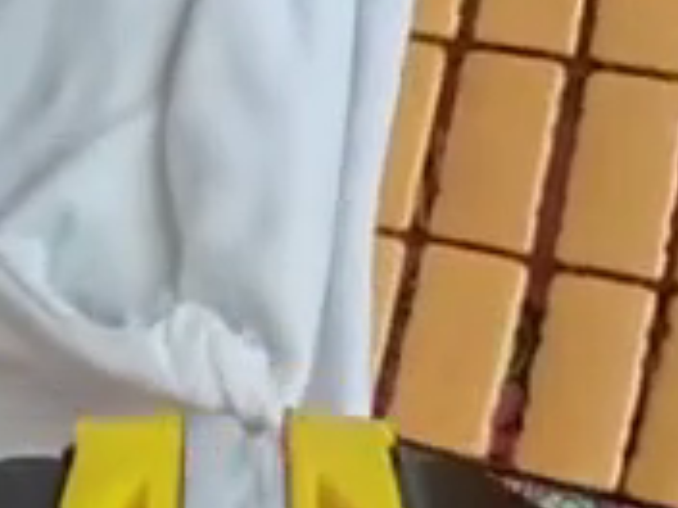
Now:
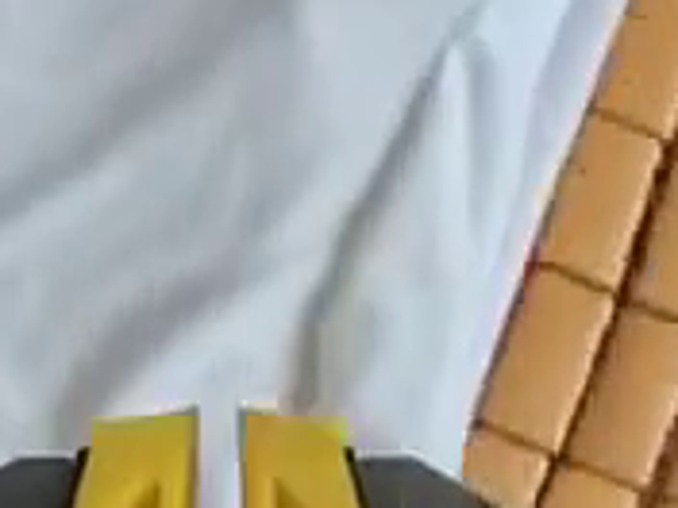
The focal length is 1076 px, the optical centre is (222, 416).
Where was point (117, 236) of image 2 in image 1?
out of view
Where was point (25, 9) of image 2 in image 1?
out of view
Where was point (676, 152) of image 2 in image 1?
out of view
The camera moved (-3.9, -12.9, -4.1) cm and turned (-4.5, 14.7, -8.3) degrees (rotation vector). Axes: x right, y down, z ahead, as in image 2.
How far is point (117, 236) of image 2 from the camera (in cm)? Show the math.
Same point in image 1: out of view, so can't triangulate
Depth ≈ 25.2 cm
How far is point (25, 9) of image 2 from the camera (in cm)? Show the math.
Same point in image 1: out of view, so can't triangulate
Depth ≈ 26.2 cm
